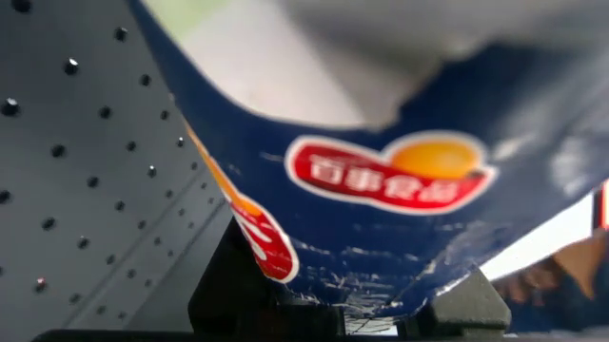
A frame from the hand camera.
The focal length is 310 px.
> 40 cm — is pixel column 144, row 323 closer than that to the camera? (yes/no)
yes
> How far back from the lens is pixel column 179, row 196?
21 cm
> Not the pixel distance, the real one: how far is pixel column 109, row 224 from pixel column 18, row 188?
5 cm
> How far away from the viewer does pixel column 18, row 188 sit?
12 cm
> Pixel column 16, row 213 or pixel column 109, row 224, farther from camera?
pixel column 109, row 224
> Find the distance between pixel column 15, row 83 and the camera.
11 cm
